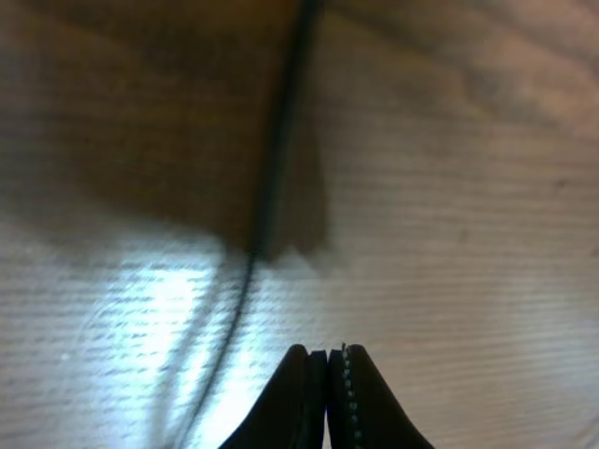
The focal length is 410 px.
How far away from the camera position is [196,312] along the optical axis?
11.3 cm

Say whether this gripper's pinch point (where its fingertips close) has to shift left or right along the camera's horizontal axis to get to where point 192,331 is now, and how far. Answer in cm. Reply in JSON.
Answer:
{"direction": "left", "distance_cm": 3.5}

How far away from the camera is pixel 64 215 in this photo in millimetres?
94

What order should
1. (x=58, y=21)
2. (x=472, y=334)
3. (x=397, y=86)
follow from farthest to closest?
(x=472, y=334), (x=397, y=86), (x=58, y=21)

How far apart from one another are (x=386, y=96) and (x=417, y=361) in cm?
9.4

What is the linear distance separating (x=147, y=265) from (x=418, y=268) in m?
0.079

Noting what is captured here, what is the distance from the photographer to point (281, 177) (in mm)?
104

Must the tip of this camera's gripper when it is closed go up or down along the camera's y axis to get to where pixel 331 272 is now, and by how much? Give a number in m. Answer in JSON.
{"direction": "up", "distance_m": 0.020}

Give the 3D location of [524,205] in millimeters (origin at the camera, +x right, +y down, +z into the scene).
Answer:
(75, -6, 129)

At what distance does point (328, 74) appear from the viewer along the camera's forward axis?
97 millimetres

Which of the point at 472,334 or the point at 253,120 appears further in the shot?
the point at 472,334

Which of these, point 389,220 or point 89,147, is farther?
point 389,220

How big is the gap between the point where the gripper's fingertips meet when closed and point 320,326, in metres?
0.031

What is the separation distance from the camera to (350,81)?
9.9 cm

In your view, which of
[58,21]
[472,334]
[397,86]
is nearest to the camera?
[58,21]

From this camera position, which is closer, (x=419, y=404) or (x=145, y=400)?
(x=145, y=400)

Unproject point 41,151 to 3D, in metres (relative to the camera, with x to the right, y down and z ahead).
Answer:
(-0.054, -0.015, 0.088)

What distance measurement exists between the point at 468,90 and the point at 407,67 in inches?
0.79

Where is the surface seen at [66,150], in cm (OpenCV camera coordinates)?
(-4.9, -1.6, 8.9)

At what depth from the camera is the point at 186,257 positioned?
10.6cm

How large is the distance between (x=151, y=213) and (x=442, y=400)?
131 mm

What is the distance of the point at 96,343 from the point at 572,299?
0.169 metres

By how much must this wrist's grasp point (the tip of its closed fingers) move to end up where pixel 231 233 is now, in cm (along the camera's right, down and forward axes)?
(-2.3, -3.1, 1.1)

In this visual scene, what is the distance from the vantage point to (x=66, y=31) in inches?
3.21

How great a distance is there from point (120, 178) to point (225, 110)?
28 millimetres

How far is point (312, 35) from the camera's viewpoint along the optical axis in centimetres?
9.3

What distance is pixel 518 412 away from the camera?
0.574 feet
